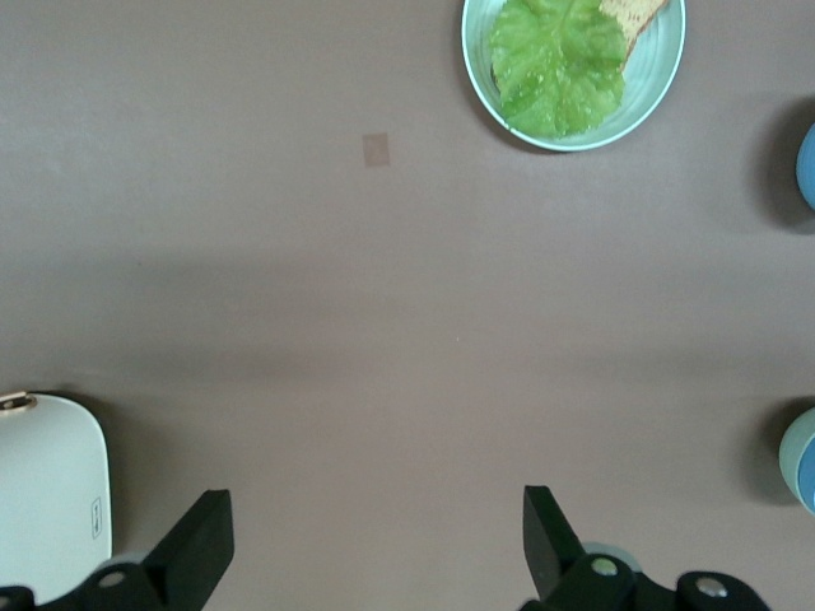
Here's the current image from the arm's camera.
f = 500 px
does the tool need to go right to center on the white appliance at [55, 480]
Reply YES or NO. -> NO
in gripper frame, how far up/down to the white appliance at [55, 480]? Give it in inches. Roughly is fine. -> down by 4 inches
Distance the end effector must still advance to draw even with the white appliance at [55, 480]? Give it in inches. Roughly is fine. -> 10 inches
